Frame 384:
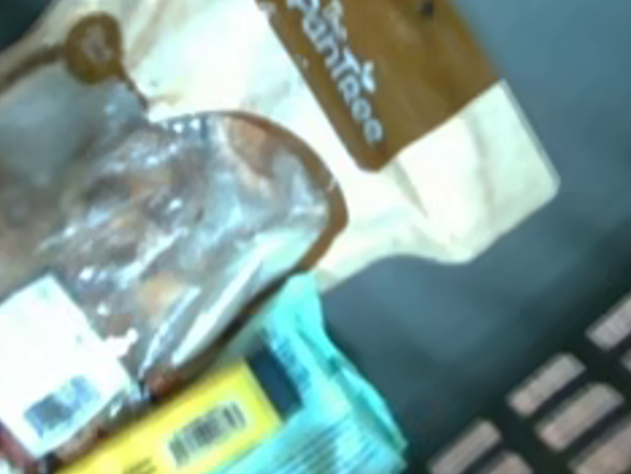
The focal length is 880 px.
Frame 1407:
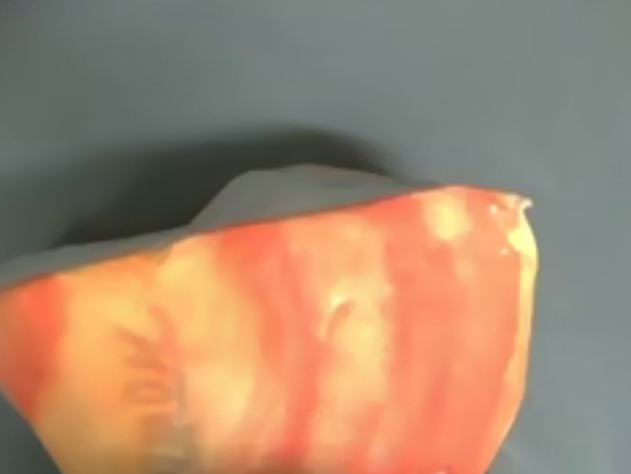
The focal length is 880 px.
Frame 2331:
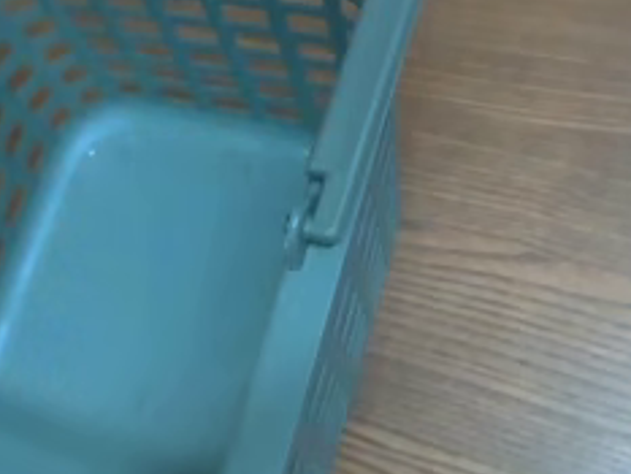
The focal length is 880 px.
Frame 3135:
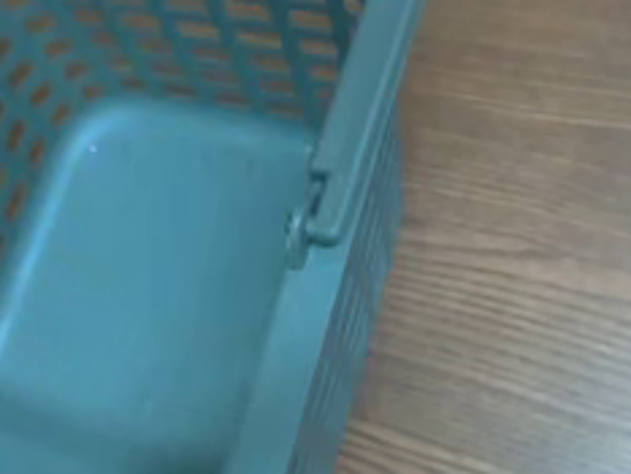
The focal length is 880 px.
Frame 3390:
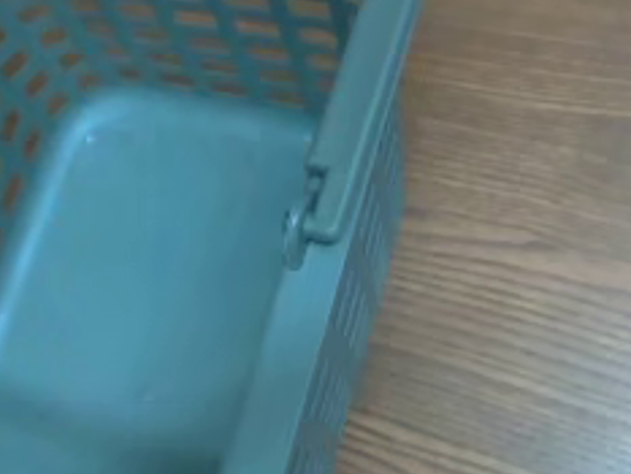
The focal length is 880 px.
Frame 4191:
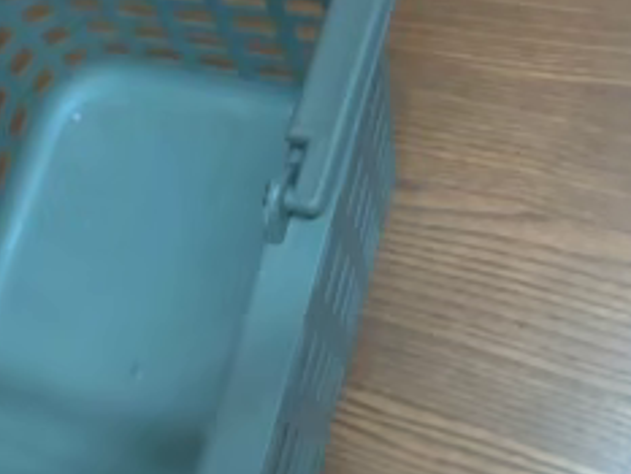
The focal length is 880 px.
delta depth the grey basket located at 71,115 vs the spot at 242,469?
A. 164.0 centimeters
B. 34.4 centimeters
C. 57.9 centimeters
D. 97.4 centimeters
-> B
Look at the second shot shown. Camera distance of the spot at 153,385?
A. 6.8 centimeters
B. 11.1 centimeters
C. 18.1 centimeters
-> A
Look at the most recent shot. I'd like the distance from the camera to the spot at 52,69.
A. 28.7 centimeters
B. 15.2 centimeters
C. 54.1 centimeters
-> C
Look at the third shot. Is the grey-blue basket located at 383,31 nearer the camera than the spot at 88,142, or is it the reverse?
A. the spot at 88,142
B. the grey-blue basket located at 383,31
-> B
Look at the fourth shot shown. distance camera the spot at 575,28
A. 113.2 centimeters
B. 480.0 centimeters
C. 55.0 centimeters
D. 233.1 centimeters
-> C
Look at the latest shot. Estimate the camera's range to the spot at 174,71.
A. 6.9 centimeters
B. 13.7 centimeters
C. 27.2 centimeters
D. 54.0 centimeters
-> D
